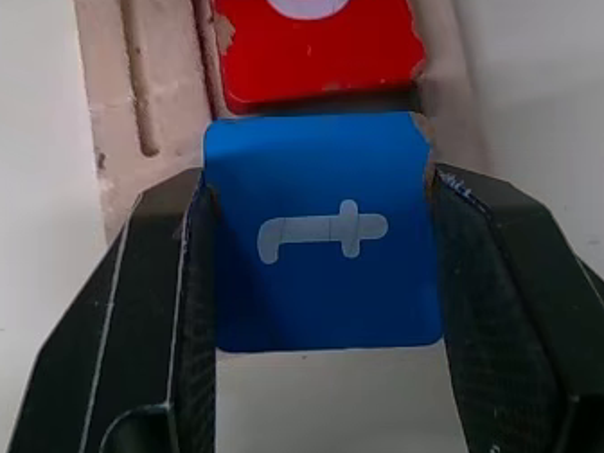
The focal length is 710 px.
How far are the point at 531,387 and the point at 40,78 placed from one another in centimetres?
9.3

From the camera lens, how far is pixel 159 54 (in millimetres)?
117

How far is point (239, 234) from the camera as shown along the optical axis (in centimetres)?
9.5

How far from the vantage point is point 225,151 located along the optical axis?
0.09 m

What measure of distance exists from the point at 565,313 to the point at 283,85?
0.06m

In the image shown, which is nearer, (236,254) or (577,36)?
(236,254)

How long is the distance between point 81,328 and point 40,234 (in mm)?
57

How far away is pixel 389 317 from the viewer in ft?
0.32

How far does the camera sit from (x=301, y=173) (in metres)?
0.10

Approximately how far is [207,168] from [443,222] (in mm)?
31

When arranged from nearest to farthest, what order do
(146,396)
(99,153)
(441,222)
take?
(146,396) → (441,222) → (99,153)

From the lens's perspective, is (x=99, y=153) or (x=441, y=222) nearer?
(x=441, y=222)

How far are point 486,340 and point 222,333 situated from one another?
3.5cm

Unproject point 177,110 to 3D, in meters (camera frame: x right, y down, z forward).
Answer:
(-0.021, -0.019, 0.116)

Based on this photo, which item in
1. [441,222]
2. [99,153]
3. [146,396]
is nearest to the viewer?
[146,396]

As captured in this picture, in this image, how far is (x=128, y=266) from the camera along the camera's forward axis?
0.07 m

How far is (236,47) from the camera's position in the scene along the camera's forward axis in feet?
0.36

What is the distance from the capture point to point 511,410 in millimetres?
72

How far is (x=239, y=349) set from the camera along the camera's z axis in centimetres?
9.7

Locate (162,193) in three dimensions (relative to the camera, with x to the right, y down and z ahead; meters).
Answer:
(-0.018, -0.004, 0.089)

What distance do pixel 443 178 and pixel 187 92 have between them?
0.05 m

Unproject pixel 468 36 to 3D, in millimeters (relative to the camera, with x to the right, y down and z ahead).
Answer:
(30, -34, 127)
